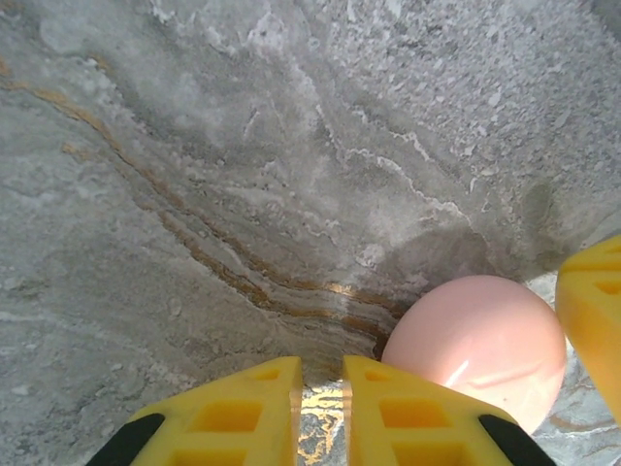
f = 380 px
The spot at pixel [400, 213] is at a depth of 9.2 centimeters.
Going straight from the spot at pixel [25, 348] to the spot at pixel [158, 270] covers 2.9 centimeters.
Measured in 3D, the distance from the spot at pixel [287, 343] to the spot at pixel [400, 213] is 4.1 centimeters.
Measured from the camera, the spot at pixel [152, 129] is 7.1 centimeters away.
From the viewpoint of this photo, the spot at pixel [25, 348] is 7.4 centimeters away.
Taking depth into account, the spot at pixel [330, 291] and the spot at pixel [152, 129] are 5.2 centimeters apart.
